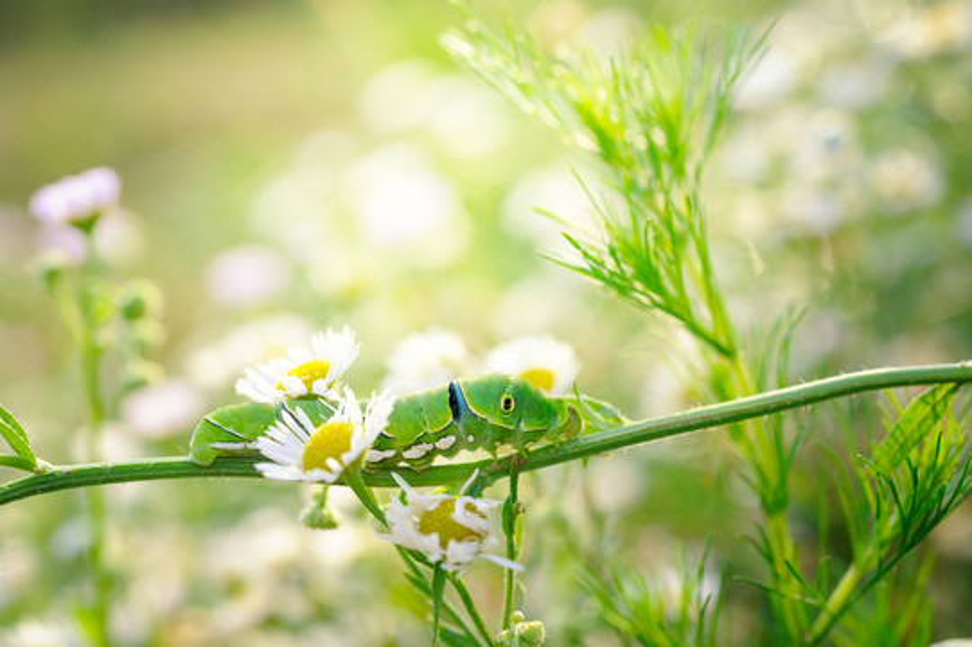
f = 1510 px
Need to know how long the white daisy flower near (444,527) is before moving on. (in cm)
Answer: 1.7 centimetres
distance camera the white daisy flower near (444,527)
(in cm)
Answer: 17.6 centimetres
